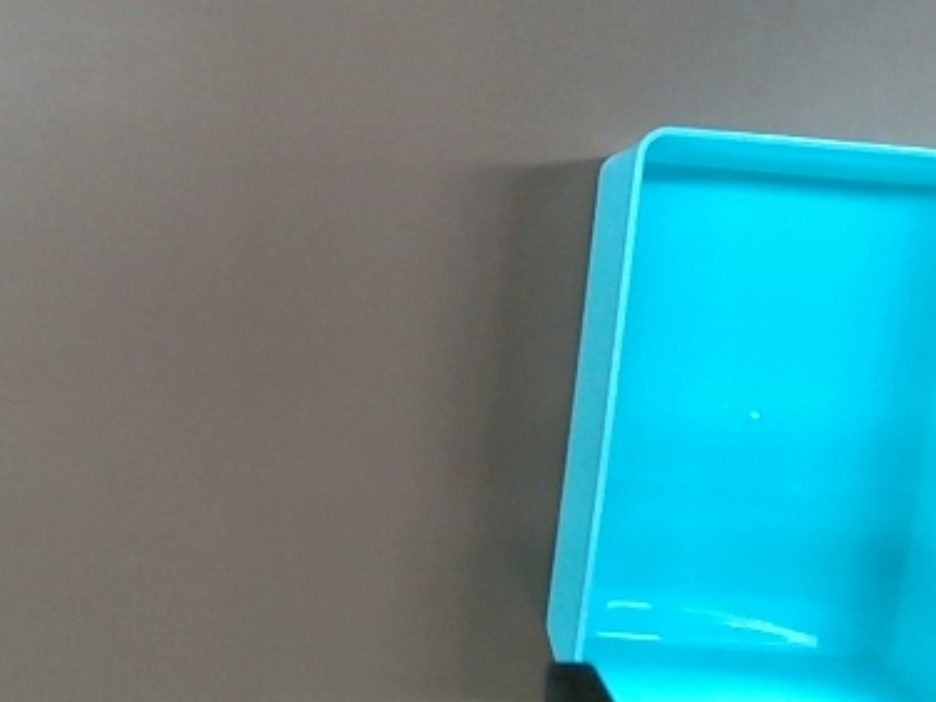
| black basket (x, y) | not visible |
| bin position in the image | (588,449) |
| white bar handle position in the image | not in view |
